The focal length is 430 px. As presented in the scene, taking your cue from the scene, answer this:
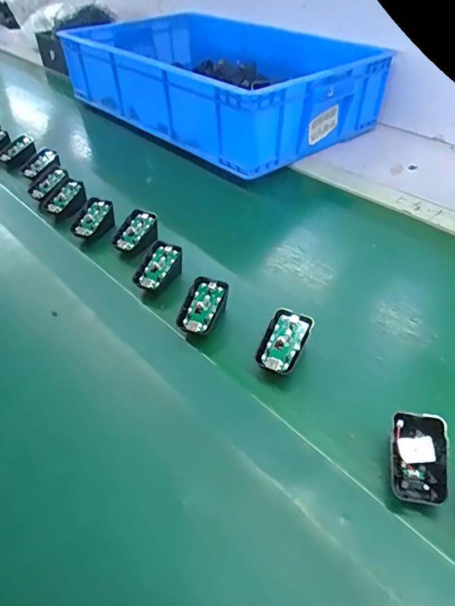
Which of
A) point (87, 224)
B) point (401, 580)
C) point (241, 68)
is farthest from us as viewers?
point (241, 68)

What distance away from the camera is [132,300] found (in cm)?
52.0

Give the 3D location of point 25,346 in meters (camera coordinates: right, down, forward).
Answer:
(-0.227, 0.049, 0.489)

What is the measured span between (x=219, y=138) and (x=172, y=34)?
718 millimetres

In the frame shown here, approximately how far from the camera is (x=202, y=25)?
1278mm

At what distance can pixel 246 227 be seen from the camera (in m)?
0.839

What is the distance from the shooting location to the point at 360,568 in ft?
1.040

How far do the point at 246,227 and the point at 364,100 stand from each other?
347 mm

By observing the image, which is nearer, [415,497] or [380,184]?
[415,497]

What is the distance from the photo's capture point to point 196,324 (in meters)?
0.486

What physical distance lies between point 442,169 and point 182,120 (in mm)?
489

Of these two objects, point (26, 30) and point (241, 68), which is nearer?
point (241, 68)

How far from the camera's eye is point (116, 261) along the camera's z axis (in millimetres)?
618

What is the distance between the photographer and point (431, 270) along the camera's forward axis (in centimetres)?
69.8

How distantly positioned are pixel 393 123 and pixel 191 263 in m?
0.603

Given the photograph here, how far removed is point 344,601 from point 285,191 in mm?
662

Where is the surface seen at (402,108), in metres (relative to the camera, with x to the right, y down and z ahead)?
(0.365, -0.406, 0.904)

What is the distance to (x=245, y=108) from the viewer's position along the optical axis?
67.9 cm

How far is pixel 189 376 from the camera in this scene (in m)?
0.471

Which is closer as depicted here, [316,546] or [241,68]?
[316,546]

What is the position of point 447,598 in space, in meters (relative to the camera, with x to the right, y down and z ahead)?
(0.151, 0.202, 0.297)

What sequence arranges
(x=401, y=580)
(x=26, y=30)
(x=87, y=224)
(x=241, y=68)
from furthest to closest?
1. (x=26, y=30)
2. (x=241, y=68)
3. (x=87, y=224)
4. (x=401, y=580)

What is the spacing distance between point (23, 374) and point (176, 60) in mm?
1116
